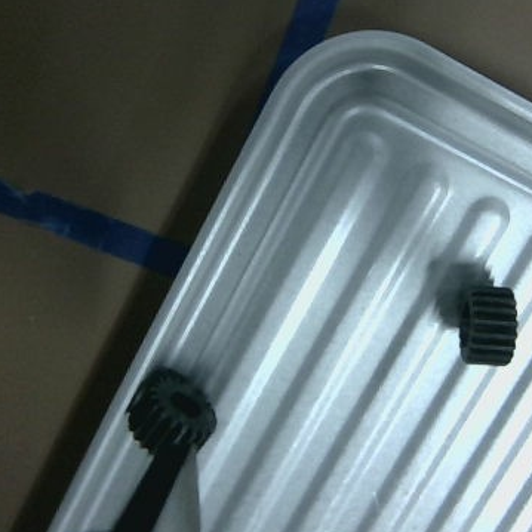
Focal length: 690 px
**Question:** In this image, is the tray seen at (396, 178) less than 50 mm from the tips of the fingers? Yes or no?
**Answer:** No

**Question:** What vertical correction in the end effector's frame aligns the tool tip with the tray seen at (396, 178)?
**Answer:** 64 mm up

